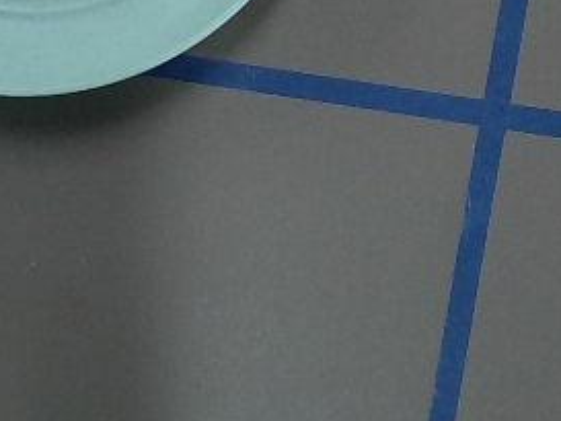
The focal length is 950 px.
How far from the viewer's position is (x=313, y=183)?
1.232 ft

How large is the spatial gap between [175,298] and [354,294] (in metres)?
0.070

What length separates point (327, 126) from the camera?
372 mm

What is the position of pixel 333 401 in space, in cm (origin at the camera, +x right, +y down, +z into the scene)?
(2.0, 7.4, 39.1)

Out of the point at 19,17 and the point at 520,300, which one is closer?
the point at 19,17

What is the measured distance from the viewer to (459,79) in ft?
1.223

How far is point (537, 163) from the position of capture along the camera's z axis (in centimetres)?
38.1

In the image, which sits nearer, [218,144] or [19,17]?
[19,17]

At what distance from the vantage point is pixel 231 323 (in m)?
0.383

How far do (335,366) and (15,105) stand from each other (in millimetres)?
163

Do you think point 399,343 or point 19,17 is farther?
point 399,343

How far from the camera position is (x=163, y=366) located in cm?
38.4

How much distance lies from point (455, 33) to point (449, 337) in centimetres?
11.8

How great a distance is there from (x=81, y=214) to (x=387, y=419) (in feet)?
0.476

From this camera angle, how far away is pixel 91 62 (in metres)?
0.338

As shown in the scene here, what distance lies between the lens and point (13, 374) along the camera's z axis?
37.9cm

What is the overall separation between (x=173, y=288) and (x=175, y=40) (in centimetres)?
10.2

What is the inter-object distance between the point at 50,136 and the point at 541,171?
19.1 centimetres

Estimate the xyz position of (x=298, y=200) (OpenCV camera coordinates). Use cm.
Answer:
(0.7, -0.4, 37.6)

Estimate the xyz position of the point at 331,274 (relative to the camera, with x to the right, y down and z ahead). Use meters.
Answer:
(0.019, 0.024, 0.382)

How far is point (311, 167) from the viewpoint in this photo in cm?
37.4
